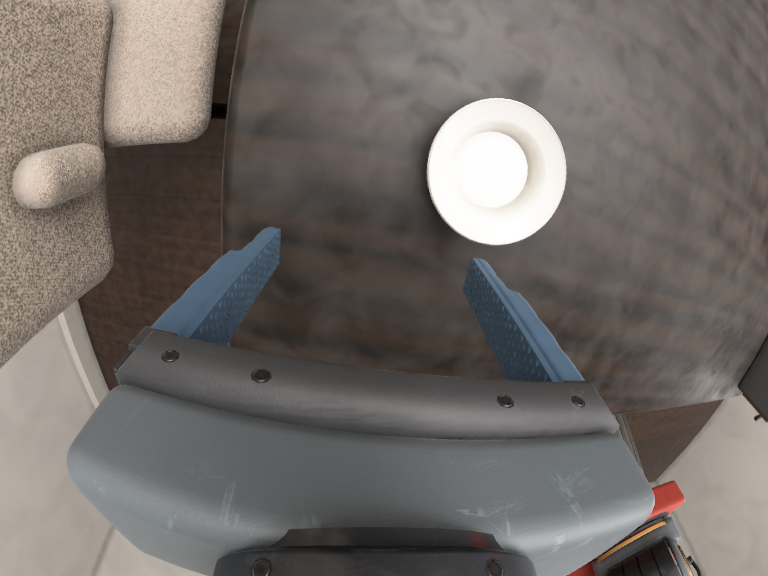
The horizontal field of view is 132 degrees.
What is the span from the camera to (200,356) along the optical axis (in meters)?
0.070

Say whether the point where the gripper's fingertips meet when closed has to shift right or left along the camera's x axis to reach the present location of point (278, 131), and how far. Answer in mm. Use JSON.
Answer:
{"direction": "left", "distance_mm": 67}

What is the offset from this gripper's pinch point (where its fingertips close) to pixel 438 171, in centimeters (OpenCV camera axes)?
(4.0, -5.6, -0.7)

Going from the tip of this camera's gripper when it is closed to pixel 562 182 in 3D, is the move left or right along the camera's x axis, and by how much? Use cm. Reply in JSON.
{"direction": "right", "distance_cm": 13.0}

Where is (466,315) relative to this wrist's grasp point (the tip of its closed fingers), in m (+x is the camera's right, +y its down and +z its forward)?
(0.075, 0.041, 0.068)

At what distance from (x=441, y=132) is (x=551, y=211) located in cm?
9.6

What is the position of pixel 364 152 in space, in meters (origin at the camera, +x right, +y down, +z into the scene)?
(-0.013, -0.093, 0.214)

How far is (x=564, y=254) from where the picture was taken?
251 millimetres

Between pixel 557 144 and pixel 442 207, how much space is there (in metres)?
0.093

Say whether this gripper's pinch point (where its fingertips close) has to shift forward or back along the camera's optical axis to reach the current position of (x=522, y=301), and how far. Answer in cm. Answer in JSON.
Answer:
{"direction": "back", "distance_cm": 5.0}

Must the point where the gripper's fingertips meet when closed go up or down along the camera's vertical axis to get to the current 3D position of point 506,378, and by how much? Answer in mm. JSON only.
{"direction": "down", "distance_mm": 57}

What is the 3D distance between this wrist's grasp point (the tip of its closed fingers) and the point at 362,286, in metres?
0.056

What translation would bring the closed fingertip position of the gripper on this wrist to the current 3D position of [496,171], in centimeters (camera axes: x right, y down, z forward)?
(8.5, -6.5, 0.9)

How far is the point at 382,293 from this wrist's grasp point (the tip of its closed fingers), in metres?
0.060

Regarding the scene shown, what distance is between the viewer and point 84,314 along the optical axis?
3.689 feet

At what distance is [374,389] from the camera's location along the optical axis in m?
0.073

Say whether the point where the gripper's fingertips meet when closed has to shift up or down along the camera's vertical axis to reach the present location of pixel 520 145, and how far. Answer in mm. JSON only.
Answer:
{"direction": "up", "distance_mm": 83}

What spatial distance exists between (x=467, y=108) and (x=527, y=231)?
94mm

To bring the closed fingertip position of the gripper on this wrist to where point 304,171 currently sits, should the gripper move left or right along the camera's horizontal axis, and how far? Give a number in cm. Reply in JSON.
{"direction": "left", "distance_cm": 5.0}

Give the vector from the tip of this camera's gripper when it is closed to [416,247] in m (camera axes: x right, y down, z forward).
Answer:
(0.030, -0.013, 0.039)
